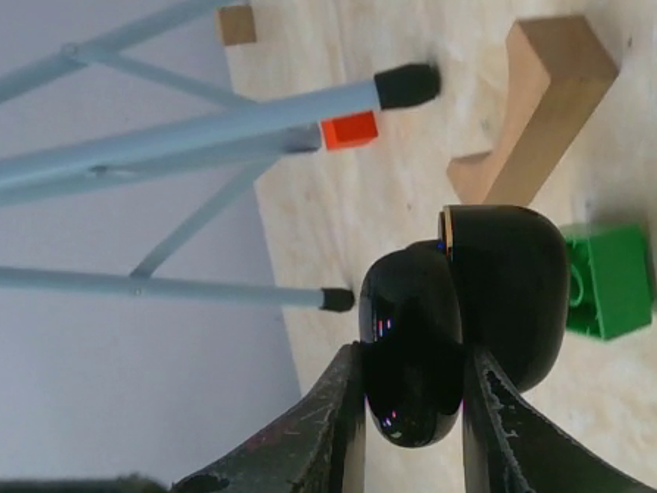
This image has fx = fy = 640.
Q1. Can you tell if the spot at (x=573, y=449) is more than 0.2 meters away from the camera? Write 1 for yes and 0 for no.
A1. 0

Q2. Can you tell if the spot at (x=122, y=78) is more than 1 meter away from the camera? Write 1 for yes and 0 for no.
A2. 0

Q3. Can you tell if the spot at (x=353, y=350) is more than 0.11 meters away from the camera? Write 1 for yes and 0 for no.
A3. 1

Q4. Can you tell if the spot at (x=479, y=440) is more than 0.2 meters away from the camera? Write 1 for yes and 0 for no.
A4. 0

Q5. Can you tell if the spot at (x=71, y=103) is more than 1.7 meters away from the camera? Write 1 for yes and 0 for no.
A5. 0

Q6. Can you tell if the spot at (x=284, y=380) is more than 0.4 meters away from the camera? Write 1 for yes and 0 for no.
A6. 1

